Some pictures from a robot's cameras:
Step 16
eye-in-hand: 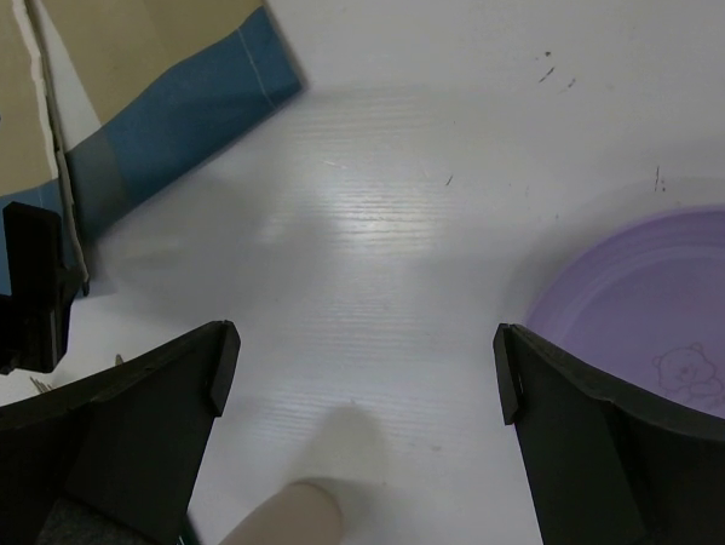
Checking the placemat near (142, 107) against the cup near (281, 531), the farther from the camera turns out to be the placemat.
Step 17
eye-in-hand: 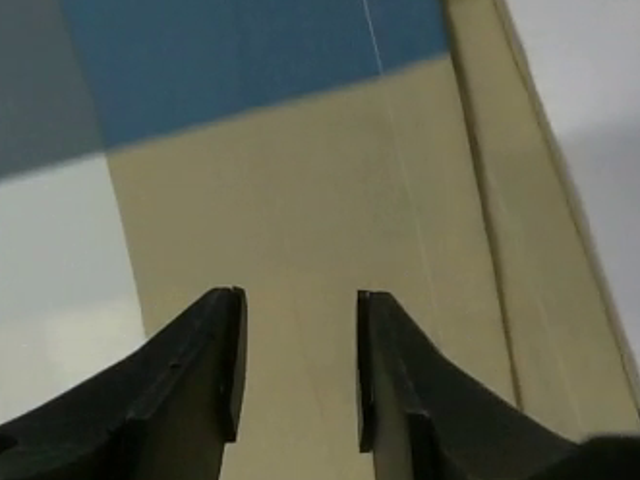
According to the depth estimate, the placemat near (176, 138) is 29 cm from the camera.
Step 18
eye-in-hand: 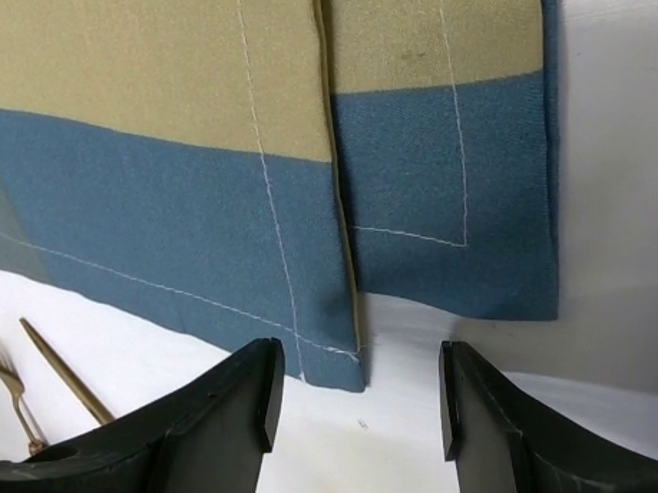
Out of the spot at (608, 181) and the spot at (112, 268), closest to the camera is the spot at (608, 181).
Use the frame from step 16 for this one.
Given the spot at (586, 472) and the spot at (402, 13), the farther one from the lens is the spot at (402, 13).
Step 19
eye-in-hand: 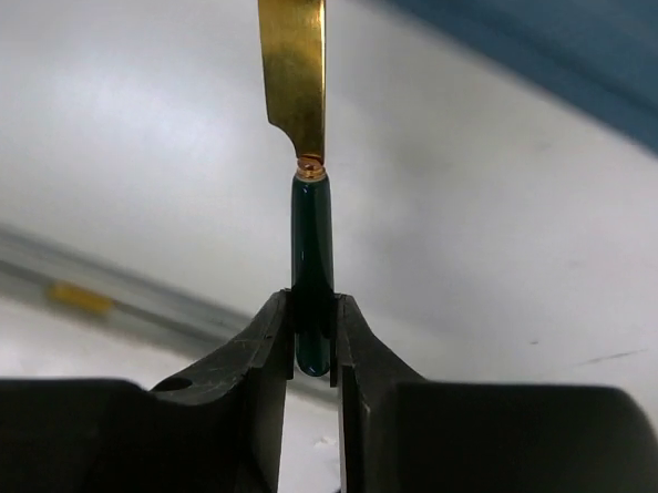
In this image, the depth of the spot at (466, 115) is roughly 20 cm.
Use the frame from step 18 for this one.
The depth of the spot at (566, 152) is 10 cm.
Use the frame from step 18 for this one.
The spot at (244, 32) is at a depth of 13 cm.
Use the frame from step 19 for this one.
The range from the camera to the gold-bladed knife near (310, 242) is 12 cm.
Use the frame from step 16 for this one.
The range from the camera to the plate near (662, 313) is 26 cm.
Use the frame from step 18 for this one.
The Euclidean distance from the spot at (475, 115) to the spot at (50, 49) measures 12 cm.
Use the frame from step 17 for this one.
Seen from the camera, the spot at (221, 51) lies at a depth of 28 cm.
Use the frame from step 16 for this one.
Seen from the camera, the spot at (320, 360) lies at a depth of 33 cm.
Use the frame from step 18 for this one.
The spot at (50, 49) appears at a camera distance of 16 cm.
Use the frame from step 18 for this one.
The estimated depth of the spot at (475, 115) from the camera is 11 cm.
